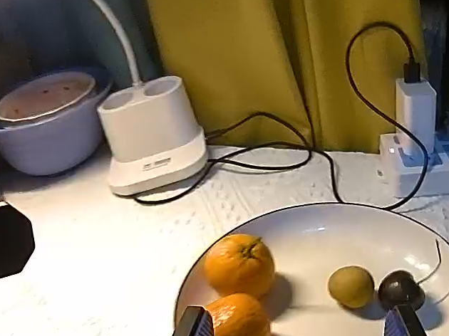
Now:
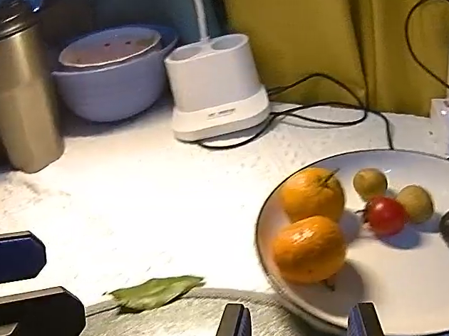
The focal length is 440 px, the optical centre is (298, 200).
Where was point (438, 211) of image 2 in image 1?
[376, 276]
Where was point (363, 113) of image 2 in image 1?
[308, 154]
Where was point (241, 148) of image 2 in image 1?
[177, 202]
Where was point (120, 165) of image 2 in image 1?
[55, 225]
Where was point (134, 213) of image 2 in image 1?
[65, 280]
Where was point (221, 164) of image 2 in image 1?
[155, 221]
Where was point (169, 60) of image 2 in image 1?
[102, 109]
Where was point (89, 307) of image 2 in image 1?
out of view
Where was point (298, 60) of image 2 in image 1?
[236, 100]
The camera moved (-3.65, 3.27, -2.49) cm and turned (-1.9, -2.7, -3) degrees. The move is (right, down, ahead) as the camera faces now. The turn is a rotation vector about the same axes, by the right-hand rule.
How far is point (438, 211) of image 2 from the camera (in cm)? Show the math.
Same point in image 1: (376, 276)
Lens distortion: too large to triangulate
Depth by eye ≈ 31.2 cm
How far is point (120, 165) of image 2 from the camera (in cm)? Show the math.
Same point in image 1: (55, 225)
Lens distortion: too large to triangulate
Depth by eye ≈ 39.7 cm
